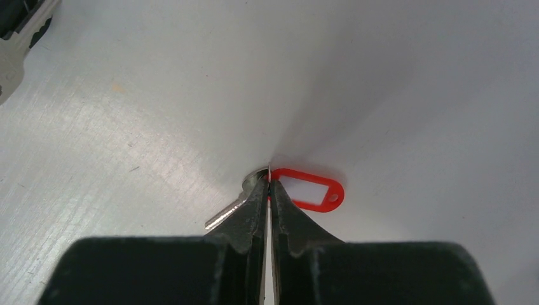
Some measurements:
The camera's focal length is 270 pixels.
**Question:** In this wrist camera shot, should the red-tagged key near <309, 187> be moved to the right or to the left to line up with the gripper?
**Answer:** left

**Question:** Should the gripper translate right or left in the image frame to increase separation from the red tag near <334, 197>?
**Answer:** left

